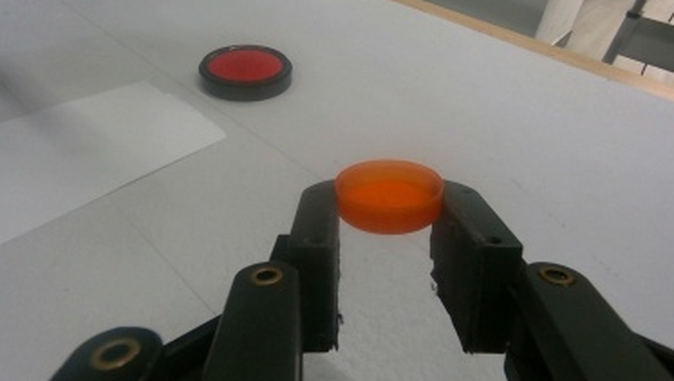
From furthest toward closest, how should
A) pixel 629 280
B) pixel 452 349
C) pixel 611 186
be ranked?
pixel 611 186 > pixel 629 280 > pixel 452 349

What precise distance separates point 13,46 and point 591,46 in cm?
222.8

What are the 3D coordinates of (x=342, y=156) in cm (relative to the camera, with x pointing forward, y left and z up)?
(24.5, -0.4, 2.1)

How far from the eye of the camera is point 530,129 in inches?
11.10

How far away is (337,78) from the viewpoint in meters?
0.319

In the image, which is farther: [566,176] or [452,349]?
[566,176]

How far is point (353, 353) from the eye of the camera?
154mm

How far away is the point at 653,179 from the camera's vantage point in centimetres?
24.6

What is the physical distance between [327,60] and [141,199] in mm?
201

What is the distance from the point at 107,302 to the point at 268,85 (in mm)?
175

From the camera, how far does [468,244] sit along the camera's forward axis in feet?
0.237

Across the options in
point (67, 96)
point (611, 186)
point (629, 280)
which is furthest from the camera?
point (67, 96)

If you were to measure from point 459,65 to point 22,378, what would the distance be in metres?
0.355

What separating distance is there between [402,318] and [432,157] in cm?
11.8

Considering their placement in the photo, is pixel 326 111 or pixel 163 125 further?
pixel 326 111

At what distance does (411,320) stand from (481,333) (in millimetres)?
97

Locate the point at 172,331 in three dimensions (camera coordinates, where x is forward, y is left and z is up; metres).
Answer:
(0.157, 0.065, -0.056)

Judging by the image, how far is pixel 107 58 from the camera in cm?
31.8

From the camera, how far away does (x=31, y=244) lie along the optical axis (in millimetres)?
184

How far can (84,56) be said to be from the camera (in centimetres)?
31.8

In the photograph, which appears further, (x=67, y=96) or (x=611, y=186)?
(x=67, y=96)

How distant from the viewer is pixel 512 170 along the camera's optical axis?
244mm

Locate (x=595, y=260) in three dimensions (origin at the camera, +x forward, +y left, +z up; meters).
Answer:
(0.194, -0.132, -0.036)
